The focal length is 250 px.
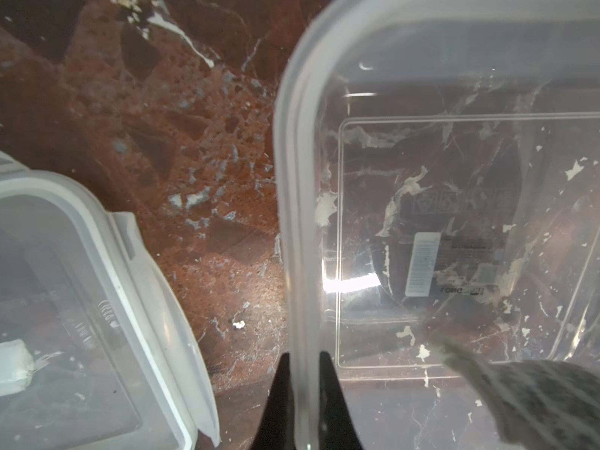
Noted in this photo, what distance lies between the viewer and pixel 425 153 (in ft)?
0.421

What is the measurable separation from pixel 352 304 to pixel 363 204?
58 mm

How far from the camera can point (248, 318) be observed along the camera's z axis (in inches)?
5.79

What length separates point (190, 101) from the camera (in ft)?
0.365

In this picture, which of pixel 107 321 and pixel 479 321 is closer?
pixel 107 321

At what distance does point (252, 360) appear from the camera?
156mm

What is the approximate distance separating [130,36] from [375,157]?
0.115m

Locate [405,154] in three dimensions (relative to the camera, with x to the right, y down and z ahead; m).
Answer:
(0.055, -0.034, 0.127)

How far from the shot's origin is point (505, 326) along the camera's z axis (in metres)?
0.177

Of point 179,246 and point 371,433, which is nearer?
point 179,246

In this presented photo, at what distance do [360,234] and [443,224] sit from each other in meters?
0.051

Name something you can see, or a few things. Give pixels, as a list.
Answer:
- clear lunch box (295, 175)

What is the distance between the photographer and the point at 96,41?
0.102 meters

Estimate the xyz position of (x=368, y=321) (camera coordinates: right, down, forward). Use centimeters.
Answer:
(4.4, 5.7, 15.8)

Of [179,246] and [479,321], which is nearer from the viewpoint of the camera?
[179,246]

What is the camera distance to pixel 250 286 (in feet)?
0.463

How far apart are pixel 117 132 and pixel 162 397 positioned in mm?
141

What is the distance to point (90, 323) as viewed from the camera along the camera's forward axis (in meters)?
0.136
